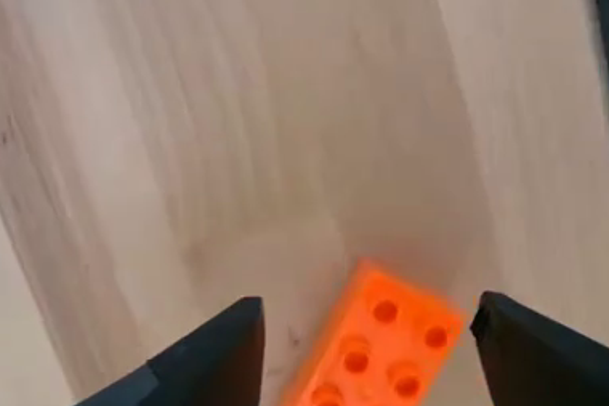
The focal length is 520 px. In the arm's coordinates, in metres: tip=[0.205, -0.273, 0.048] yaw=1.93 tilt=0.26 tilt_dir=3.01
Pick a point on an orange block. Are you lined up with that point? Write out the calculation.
Orange block: at (359, 385)
Spot straight below the gripper: (335, 271)
Offset right in the picture ≈ 0.004 m
Offset up in the picture ≈ -0.028 m
Picture right, in the arm's axes = (cos(yaw), sin(yaw)) = (cos(1.93), sin(1.93)) = (-0.352, 0.936)
Picture up, in the arm's axes = (-sin(yaw), cos(yaw)) = (-0.936, -0.352)
Move = offset right × picture right + offset up × picture up = 0.004 × (-0.352, 0.936) + (-0.028) × (-0.936, -0.352) = (0.025, 0.014) m
Goal = tip + move = (0.205, -0.273) + (0.025, 0.014) = (0.230, -0.259) m
Distance to move = √(0.025² + 0.014²) = 0.029 m
Lined up (within 0.02 m)? 0.029 ≥ 0.02, so no
